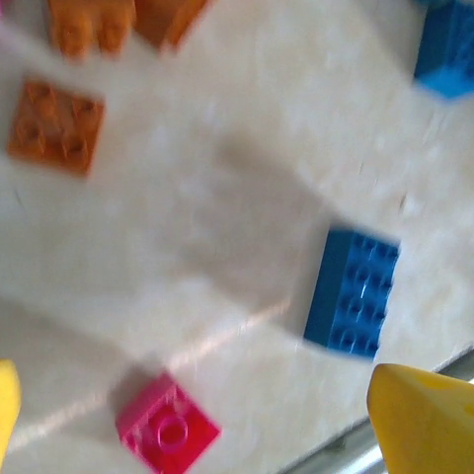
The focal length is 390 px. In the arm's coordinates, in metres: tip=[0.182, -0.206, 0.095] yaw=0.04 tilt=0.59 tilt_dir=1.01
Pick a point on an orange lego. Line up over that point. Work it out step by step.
Orange lego: at (82, 24)
Where the gripper would land: (124, 319)
Offset right in the image ≈ -0.023 m
Offset up in the image ≈ 0.116 m
Image right, in the arm's axes = (cos(yaw), sin(yaw)) = (cos(0.04), sin(0.04)) = (0.999, 0.040)
Image up, in the arm's axes = (-sin(yaw), cos(yaw)) = (-0.040, 0.999)
Move = offset right × image right + offset up × image up = -0.023 × (0.999, 0.040) + 0.116 × (-0.040, 0.999) = (-0.028, 0.115) m
Goal = tip + move = (0.182, -0.206) + (-0.028, 0.115) = (0.154, -0.091) m
Distance to move = √((-0.028)² + 0.115²) = 0.118 m
Already lined up (within 0.02 m)? 0.118 ≥ 0.02, so no
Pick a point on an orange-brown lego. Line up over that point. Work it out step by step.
Orange-brown lego: at (57, 122)
Where the gripper would land: (124, 319)
Offset right in the image ≈ -0.031 m
Offset up in the image ≈ 0.079 m
Image right, in the arm's axes = (cos(yaw), sin(yaw)) = (cos(0.04), sin(0.04)) = (0.999, 0.040)
Image up, in the arm's axes = (-sin(yaw), cos(yaw)) = (-0.040, 0.999)
Move = offset right × image right + offset up × image up = -0.031 × (0.999, 0.040) + 0.079 × (-0.040, 0.999) = (-0.034, 0.078) m
Goal = tip + move = (0.182, -0.206) + (-0.034, 0.078) = (0.148, -0.128) m
Distance to move = √((-0.034)² + 0.078²) = 0.085 m
Already lined up (within 0.02 m)? 0.085 ≥ 0.02, so no
